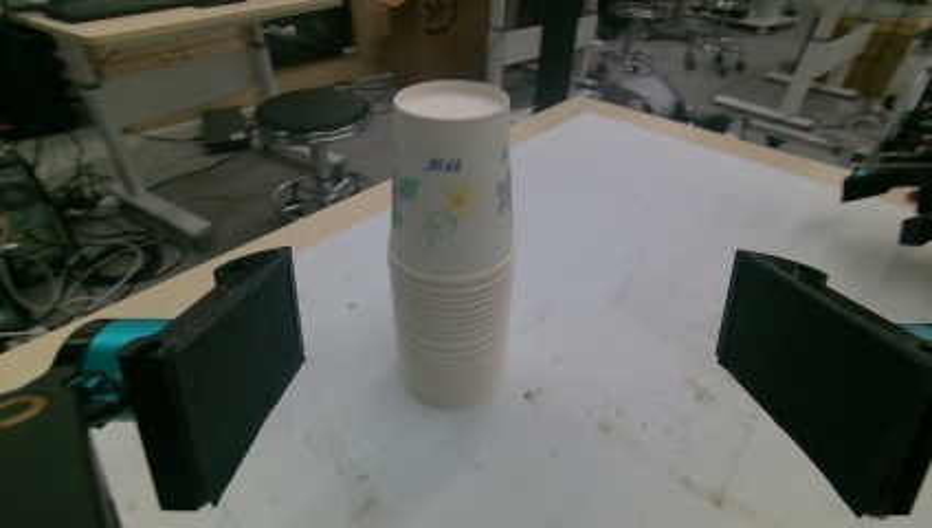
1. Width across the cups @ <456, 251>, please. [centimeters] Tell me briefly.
Side to side, the width of the cups @ <456, 251> is about 6.4 centimeters.
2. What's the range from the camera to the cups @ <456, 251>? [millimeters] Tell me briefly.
The range from the camera to the cups @ <456, 251> is 233 millimeters.
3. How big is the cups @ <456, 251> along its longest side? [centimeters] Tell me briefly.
The estimate for the length of the cups @ <456, 251> is 19.4 centimeters.
